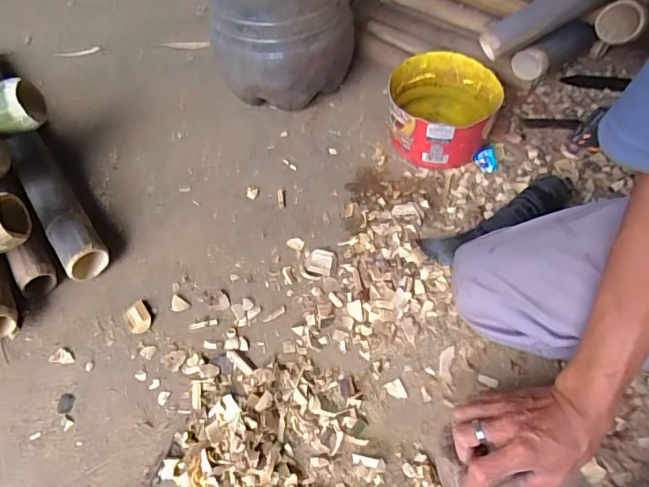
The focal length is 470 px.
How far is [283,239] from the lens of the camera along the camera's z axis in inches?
25.59

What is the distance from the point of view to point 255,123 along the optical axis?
0.76m

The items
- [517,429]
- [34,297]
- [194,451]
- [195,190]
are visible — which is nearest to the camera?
[517,429]

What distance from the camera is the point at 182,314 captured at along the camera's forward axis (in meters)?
0.59

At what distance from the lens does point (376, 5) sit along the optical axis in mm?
860

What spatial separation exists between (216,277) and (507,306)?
350mm

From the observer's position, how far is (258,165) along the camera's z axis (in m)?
0.72

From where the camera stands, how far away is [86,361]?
0.56 metres

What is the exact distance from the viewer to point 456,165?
2.270ft

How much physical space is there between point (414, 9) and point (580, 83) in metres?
0.30

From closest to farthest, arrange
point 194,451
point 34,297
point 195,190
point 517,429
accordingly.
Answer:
point 517,429
point 194,451
point 34,297
point 195,190

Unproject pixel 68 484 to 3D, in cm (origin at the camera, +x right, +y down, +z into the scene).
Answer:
(-26.6, 24.8, 49.0)

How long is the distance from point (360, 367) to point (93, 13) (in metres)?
0.96

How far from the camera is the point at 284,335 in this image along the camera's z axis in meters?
0.58

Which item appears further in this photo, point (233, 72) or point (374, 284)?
point (233, 72)

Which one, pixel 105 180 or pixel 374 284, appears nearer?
pixel 374 284

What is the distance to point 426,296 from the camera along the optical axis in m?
0.60

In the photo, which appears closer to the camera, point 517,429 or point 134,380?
point 517,429

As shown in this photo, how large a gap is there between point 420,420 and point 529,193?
0.32 meters

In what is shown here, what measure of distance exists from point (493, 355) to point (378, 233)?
0.20 meters

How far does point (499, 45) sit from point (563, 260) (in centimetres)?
33.1

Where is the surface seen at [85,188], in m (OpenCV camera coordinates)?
(-0.365, -0.083, 0.685)

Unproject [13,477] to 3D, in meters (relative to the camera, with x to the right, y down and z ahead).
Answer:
(-0.327, 0.244, 0.491)
